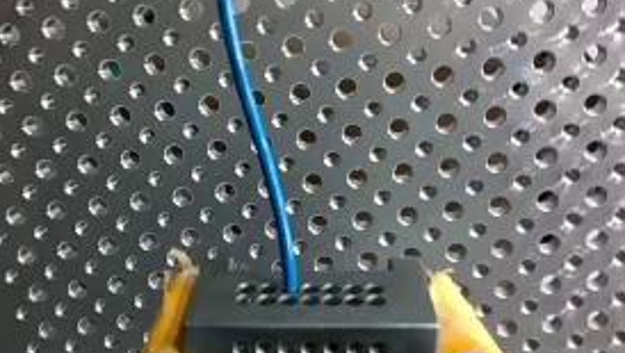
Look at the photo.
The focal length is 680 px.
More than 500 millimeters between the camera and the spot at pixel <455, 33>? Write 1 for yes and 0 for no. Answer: 0
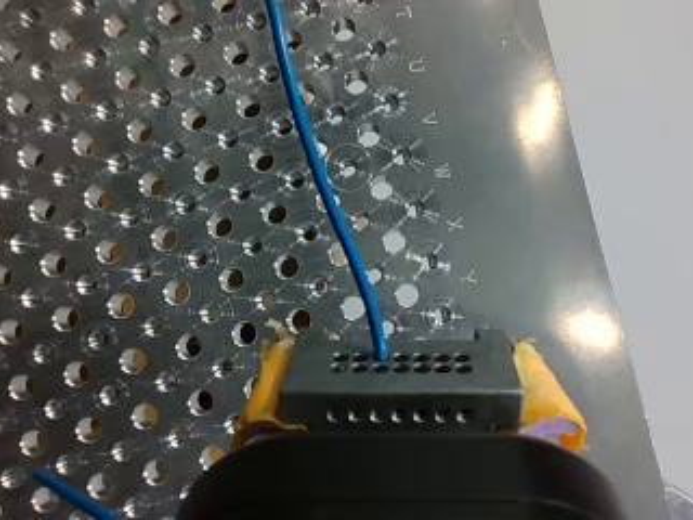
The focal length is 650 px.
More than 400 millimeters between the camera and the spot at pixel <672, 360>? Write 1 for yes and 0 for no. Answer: 0
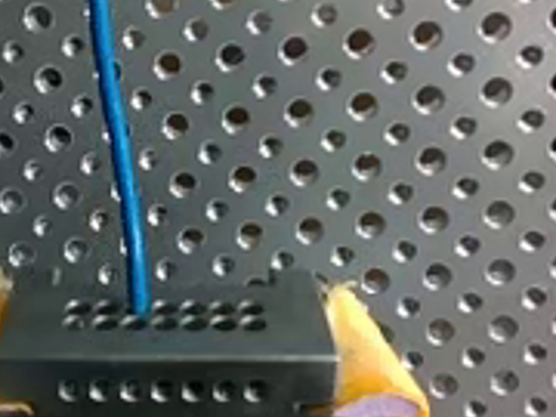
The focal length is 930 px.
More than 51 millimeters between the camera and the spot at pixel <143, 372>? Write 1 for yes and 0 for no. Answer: 1
